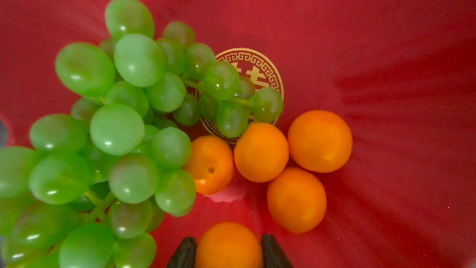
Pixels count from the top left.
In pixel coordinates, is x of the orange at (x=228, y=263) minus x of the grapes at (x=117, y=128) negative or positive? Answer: Positive.
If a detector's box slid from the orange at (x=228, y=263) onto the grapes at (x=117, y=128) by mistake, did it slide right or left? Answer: Left.
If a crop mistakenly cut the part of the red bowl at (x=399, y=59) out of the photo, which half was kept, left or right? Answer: Left.
